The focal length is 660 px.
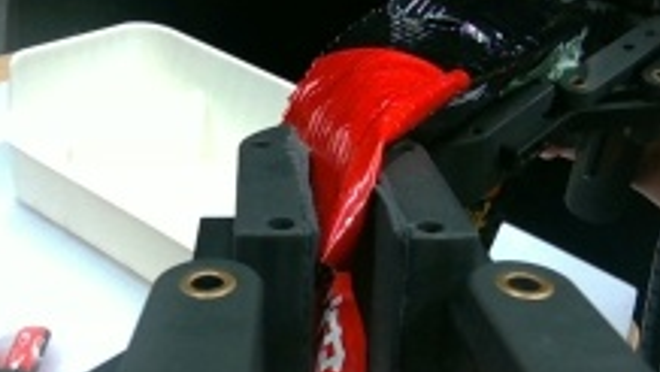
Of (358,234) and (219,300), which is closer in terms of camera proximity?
(219,300)

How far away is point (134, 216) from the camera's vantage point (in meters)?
0.344

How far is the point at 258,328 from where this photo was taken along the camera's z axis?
67mm

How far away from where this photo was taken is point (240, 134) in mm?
468

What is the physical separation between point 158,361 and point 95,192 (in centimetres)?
31.4

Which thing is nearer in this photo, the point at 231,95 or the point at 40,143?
the point at 40,143

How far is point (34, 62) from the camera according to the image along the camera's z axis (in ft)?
1.277

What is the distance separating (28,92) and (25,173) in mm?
51

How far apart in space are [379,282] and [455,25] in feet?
0.253

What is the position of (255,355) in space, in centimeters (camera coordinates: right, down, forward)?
(-0.7, 1.7, 6.3)

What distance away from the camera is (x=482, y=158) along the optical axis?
0.519 feet

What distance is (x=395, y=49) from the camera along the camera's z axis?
0.430 feet

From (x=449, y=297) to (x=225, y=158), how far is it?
1.356ft

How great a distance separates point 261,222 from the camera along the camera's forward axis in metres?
0.081

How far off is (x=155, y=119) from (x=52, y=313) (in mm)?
164

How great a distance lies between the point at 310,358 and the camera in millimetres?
84

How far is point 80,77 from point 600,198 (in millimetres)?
327

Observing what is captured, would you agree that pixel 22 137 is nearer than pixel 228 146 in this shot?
Yes

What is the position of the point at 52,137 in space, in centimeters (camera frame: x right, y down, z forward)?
(-18.1, -3.2, 41.7)

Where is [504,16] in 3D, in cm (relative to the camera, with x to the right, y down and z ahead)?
(3.9, -3.8, 15.3)

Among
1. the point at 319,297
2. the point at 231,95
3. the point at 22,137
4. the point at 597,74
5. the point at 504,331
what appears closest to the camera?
the point at 504,331

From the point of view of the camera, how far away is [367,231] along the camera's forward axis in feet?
0.307

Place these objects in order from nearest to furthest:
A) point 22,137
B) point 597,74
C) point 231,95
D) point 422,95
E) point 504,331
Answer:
point 504,331, point 422,95, point 597,74, point 22,137, point 231,95
